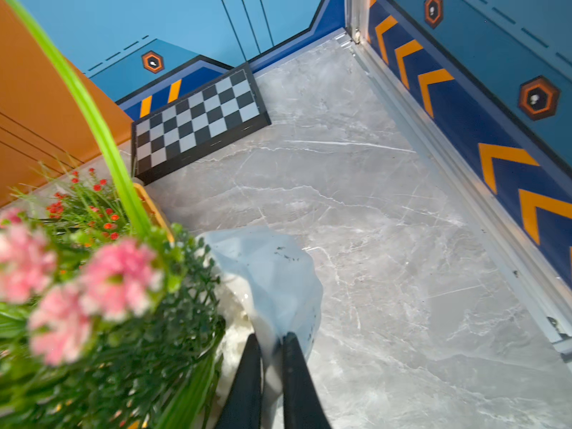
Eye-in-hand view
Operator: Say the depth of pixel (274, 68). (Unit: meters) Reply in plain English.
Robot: In this image, the depth of pixel (274, 68) is roughly 0.564 m.
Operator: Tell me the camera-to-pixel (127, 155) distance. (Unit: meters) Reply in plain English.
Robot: The range from the camera to pixel (127, 155) is 0.581 m.
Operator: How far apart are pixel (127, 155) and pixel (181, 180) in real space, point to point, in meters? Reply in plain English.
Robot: Taking depth into account, pixel (127, 155) and pixel (181, 180) are 0.198 m apart.
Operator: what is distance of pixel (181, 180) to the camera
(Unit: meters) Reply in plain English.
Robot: From the lens, pixel (181, 180) is about 0.510 m away.
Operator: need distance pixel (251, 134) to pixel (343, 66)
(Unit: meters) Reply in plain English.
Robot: As the crow flies, pixel (251, 134) to pixel (343, 66) is 0.237 m.
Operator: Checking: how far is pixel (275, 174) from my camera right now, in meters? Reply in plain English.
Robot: The z-distance from the camera to pixel (275, 174) is 0.458 m.
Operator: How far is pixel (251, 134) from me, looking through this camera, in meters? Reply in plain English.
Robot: From the viewpoint of this photo, pixel (251, 134) is 0.508 m away.
